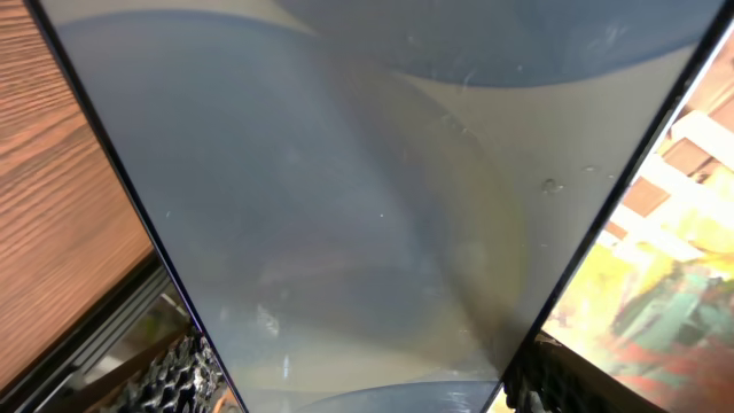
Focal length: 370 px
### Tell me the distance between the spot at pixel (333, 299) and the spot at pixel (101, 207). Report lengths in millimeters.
279 mm

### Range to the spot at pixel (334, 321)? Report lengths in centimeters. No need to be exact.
8 cm

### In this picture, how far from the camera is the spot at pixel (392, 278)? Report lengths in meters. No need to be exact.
0.07 m

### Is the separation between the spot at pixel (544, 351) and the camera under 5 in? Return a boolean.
true

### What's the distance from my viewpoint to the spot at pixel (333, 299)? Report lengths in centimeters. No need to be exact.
8 cm

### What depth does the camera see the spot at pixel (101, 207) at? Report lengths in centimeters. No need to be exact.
28 cm

